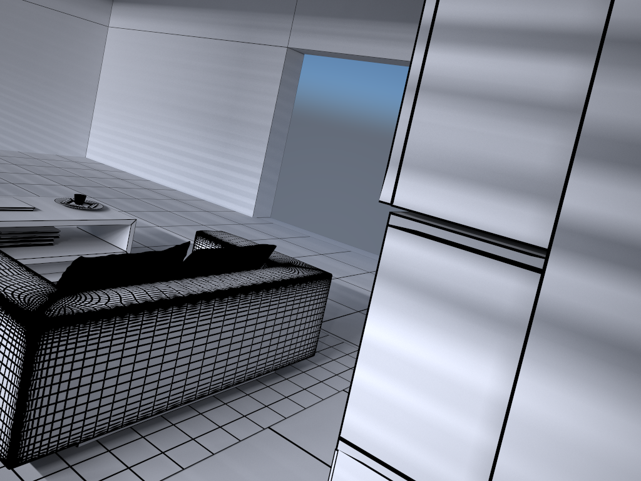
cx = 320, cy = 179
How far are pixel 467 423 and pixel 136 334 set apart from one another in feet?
4.85

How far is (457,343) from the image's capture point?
82cm

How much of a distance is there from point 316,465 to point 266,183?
17.2ft

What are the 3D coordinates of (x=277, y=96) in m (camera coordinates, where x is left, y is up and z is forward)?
(0.55, 1.05, 7.04)

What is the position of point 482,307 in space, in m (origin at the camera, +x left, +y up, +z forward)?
(-0.23, -0.19, 0.80)

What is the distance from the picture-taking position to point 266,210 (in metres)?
7.37

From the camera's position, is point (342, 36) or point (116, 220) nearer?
point (116, 220)

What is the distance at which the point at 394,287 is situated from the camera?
0.88 metres

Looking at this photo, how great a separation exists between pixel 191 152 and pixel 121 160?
162 cm

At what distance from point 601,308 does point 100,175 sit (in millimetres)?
8072

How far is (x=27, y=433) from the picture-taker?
67.7 inches

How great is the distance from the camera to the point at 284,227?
7.01 metres

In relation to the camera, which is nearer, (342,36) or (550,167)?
(550,167)

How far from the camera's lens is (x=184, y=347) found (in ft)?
7.19

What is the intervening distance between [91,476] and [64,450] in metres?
0.17

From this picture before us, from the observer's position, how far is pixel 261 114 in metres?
7.17

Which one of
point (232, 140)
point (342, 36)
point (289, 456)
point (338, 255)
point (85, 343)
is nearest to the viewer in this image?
point (85, 343)

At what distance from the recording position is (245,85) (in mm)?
7352

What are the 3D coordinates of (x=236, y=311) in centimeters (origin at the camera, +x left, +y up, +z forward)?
(36, -58, 241)

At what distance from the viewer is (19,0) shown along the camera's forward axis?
26.2 feet

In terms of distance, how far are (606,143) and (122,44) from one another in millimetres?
9326

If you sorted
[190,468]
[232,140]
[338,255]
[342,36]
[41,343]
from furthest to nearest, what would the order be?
[232,140], [342,36], [338,255], [190,468], [41,343]

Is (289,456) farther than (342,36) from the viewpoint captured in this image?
No
